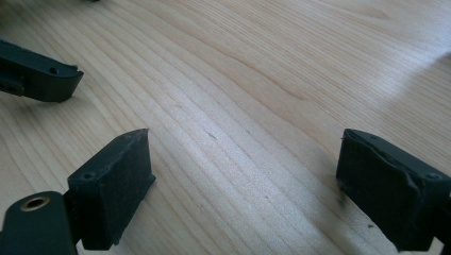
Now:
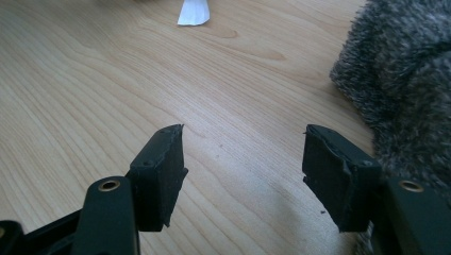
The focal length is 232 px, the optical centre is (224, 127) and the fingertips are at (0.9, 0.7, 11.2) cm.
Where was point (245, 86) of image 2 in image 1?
[345, 44]
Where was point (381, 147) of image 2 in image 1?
out of view
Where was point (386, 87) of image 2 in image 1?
out of view
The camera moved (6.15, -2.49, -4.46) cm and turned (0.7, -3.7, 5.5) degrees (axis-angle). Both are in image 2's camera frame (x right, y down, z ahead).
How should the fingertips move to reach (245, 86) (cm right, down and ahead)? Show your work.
Match in image 1: (345, 44)
Lens distortion: small
With the camera's turn undone = (345, 44) rotated by (-0.7, 3.7, -5.5) degrees = (355, 32)
Parallax in x = 355 - 245 = 110 px
Pixels from centre = 355 - 224 = 131 px
Depth = (focal length * move right - pixels from centre * move ahead) / parallax = (232 * 6.15 - 131 * (-4.46)) / 110 = (1426.8 - (-584.26)) / 110 = 2011.06 / 110 = 18.3 cm
Right of the camera = (x - centre x) * depth / focal length = (245 - 224) * 18.3 / 232 = 1.7 cm
Down from the camera = (y - centre y) * depth / focal length = (86 - 127) * 18.3 / 232 = -3.2 cm
Offset = (right, down, depth) - fingertips = (1.7, -3.2, 18.3) - (0.9, 0.7, 11.2) = (0.8, -3.9, 7.1) cm
Between the fingers? no
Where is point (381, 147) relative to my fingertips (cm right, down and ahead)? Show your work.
Match in image 1: out of view, so can't triangulate
Estimated depth ≈ 13.7 cm
Right of the camera = (x - centre x) * depth / focal length = (381 - 224) * 13.7 / 232 = 9.3 cm
Down from the camera = (y - centre y) * depth / focal length = (147 - 127) * 13.7 / 232 = 1.2 cm
Offset = (right, down, depth) - fingertips = (9.3, 1.2, 13.7) - (0.9, 0.7, 11.2) = (8.4, 0.5, 2.5) cm
Between the fingers? no
